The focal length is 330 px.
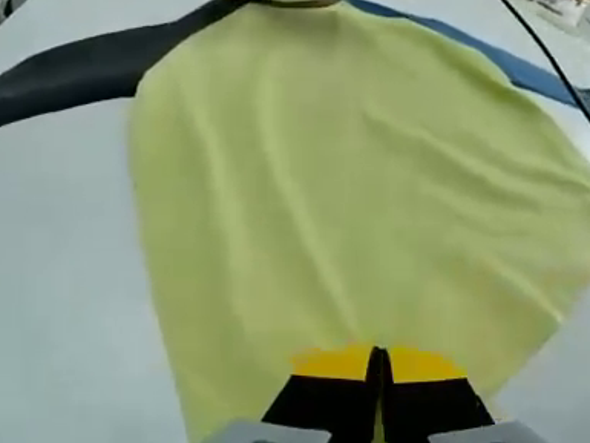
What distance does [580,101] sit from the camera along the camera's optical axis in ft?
0.988

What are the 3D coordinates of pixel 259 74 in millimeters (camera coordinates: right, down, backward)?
(-30, -103, -217)

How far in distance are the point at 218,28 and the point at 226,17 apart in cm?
2.9

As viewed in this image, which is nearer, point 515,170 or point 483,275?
point 483,275

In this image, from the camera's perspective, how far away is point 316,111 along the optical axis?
200 mm

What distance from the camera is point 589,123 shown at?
0.911 feet

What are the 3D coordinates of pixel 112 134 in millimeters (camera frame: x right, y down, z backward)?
(-120, -51, -180)

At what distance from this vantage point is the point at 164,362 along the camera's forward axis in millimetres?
114

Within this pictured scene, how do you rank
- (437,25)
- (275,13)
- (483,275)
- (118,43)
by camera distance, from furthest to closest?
(437,25) > (275,13) > (118,43) > (483,275)

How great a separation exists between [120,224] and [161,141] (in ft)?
0.178

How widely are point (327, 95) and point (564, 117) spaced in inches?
11.73

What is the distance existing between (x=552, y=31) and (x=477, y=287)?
40.54 inches

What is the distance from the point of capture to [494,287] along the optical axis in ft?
0.456

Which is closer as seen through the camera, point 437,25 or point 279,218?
point 279,218

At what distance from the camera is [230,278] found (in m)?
0.134

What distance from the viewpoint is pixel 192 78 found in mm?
205

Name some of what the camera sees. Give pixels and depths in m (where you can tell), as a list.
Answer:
- yellow garment (354, 189): 0.167 m
- white table (17, 250)
- dark template (48, 82)

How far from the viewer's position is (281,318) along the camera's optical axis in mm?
126
